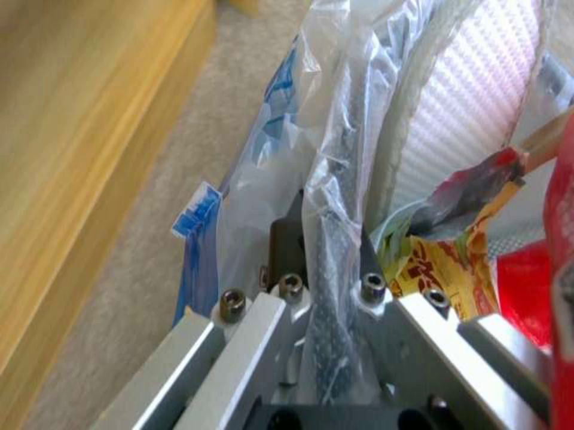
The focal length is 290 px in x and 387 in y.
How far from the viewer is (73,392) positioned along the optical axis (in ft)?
1.220

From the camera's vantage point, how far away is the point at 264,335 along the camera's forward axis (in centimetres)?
7.9

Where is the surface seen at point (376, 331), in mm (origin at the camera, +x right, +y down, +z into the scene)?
(30, 28, 95)

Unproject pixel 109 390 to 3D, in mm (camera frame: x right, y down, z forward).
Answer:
(-230, 171, 378)

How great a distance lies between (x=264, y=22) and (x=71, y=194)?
429 millimetres

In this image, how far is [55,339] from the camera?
0.364 meters

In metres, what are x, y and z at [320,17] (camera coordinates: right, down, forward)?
(0.018, -0.080, 0.156)

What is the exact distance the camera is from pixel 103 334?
0.395 metres

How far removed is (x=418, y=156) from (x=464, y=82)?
3.2 centimetres

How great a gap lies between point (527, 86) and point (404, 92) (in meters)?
0.073

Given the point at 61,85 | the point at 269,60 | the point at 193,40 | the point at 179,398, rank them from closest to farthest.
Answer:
the point at 179,398 → the point at 61,85 → the point at 193,40 → the point at 269,60

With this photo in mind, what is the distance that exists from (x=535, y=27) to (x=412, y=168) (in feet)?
0.244

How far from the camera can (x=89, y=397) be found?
14.70 inches

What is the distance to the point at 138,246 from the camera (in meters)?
0.434

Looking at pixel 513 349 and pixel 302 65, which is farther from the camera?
pixel 302 65

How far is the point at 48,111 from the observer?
0.369 metres

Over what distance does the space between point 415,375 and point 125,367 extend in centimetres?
41.4

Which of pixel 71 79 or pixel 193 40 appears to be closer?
pixel 71 79

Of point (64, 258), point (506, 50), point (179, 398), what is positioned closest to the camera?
point (179, 398)

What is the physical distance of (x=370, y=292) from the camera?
0.318 feet

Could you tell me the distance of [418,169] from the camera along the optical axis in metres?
0.150

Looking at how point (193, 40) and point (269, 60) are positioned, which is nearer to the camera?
point (193, 40)

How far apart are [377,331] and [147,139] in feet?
1.386
